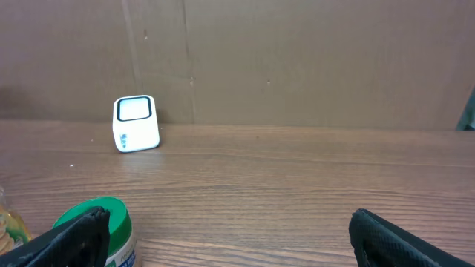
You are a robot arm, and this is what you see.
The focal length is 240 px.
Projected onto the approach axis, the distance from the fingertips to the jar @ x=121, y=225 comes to 9.6 centimetres.
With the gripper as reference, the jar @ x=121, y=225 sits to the left.
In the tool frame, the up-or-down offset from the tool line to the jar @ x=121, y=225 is 10.2 centimetres down.
